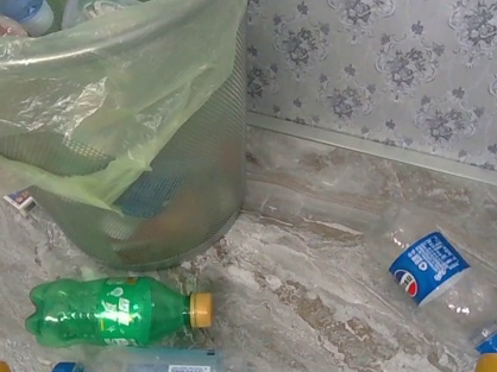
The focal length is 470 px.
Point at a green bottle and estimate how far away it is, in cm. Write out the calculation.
Pixel: (127, 310)
Edges: (34, 313), (210, 310)
Span in the image = sqrt((210 - 34)**2 + (313 - 310)**2) = 176 px
True span ~ 15.3 cm
Depth = focal length * true span / span in the image = 470 * 15.3 / 176 = 40.9 cm
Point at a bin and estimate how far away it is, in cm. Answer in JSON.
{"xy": [114, 115], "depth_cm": 25.7}
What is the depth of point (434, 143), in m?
0.548
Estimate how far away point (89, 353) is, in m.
0.428
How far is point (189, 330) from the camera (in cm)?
43.7
